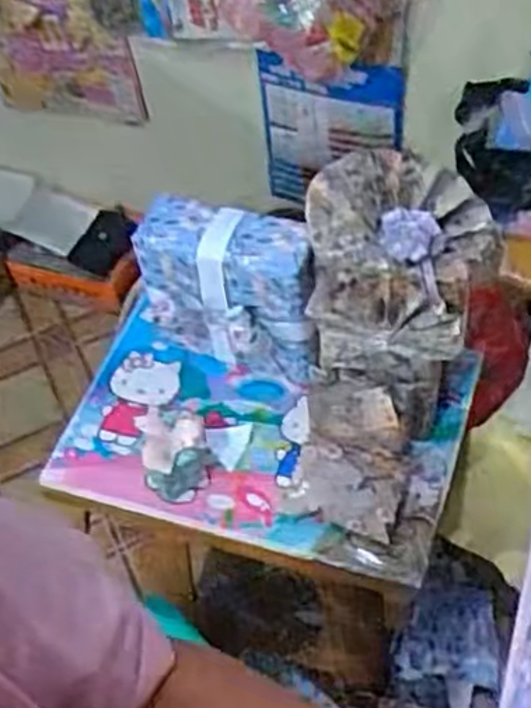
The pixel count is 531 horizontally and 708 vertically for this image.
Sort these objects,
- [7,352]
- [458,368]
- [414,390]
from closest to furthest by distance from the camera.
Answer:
1. [414,390]
2. [458,368]
3. [7,352]

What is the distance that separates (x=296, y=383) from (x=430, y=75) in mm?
530

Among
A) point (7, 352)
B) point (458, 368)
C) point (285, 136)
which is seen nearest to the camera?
point (458, 368)

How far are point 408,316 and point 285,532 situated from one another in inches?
11.31

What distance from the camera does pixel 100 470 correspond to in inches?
43.07

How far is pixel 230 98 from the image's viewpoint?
1435mm

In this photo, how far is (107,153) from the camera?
1671 mm

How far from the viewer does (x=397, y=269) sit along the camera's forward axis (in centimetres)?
97.2

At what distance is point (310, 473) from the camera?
1041mm

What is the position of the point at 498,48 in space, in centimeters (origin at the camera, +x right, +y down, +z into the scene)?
(32.7, -42.9, 124.3)

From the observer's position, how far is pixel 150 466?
3.361 feet

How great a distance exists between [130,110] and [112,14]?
216 mm

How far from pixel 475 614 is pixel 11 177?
1.201m

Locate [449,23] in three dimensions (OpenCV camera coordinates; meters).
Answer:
(0.253, -0.455, 1.223)

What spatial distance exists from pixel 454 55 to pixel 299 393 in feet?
1.800

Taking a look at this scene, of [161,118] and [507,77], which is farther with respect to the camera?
[161,118]

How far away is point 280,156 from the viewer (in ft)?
5.074

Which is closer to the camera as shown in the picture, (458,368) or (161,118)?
(458,368)

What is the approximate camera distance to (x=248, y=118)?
4.785ft

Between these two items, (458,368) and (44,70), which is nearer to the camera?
(458,368)

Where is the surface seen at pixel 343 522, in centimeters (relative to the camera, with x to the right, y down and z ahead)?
(9.0, 19.1, 100.6)

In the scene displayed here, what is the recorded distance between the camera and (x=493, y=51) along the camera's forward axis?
4.114 ft

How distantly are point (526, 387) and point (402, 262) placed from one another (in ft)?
1.023
